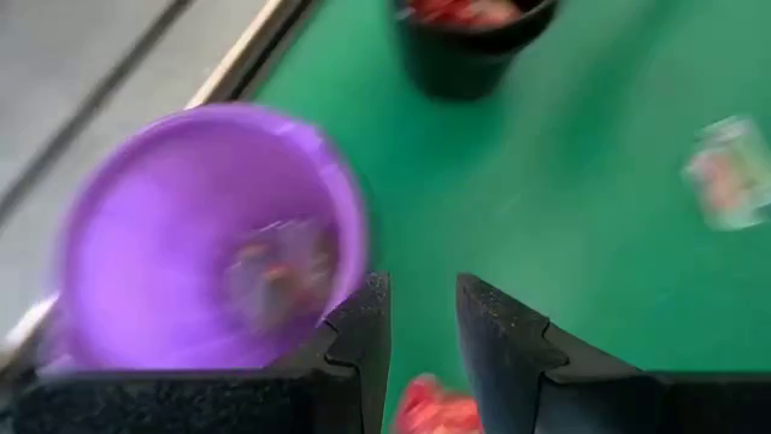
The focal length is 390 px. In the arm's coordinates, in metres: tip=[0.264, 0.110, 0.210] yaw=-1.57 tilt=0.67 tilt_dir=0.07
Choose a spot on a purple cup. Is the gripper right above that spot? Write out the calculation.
Purple cup: at (212, 241)
Spot straight below the gripper: (418, 328)
Error right in the picture ≈ -0.164 m
Error up in the picture ≈ 0.066 m
Picture right, in the arm's axes = (cos(yaw), sin(yaw)) = (cos(-1.57), sin(-1.57)) = (0.001, -1.000)
Picture up, in the arm's axes = (-sin(yaw), cos(yaw)) = (1.000, 0.001)
Move = error right * picture right + error up * picture up = -0.164 * (0.001, -1.000) + 0.066 * (1.000, 0.001) = (0.066, 0.164) m
New position = tip + move = (0.264, 0.110) + (0.066, 0.164) = (0.330, 0.274) m
Distance to move = sqrt(0.066^2 + 0.164^2) = 0.177 m
Lined up (within 0.02 m)? 0.177 >= 0.02, so no
